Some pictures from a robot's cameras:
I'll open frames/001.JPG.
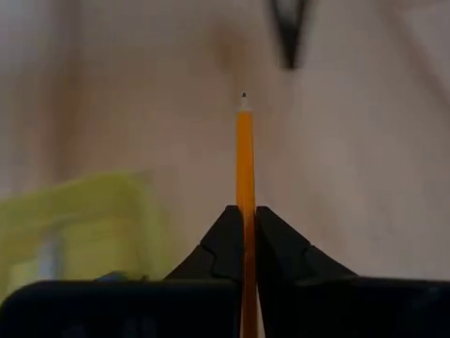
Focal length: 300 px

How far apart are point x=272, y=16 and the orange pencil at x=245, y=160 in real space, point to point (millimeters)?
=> About 177 mm, straight-line.
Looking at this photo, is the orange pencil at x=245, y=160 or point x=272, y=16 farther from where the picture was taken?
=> That's point x=272, y=16.
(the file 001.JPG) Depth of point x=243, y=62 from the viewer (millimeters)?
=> 231 mm from the camera.
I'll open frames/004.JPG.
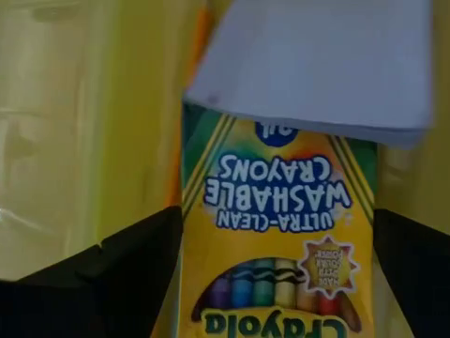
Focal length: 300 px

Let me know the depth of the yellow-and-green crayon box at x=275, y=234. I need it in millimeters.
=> Roughly 103 mm from the viewpoint.
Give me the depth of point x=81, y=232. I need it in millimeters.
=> About 175 mm from the camera.
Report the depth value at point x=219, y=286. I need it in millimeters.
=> 102 mm from the camera.
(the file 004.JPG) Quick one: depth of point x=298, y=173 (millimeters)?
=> Maybe 106 mm.
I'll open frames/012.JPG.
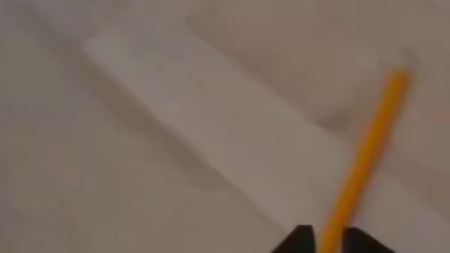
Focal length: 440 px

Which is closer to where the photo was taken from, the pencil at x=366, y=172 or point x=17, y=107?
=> The pencil at x=366, y=172 is in front.
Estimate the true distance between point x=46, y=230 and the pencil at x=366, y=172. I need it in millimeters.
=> Roughly 152 mm.
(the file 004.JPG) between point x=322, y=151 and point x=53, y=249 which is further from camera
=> Point x=53, y=249 is the more distant one.
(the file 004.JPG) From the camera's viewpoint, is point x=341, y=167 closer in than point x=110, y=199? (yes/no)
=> yes
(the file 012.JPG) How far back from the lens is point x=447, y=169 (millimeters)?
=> Depth: 169 mm.
